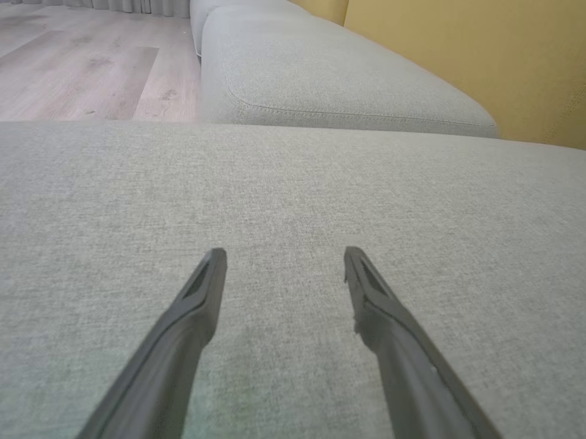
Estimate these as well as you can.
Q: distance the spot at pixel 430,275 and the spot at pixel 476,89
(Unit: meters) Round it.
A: 0.74 m
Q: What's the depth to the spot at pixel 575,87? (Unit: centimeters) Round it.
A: 53 cm
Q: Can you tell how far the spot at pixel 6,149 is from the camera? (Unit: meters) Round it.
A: 0.19 m
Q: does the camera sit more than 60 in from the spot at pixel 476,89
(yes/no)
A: no
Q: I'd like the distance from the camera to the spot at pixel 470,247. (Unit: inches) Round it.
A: 7 in
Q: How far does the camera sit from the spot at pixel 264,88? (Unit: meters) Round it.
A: 0.47 m
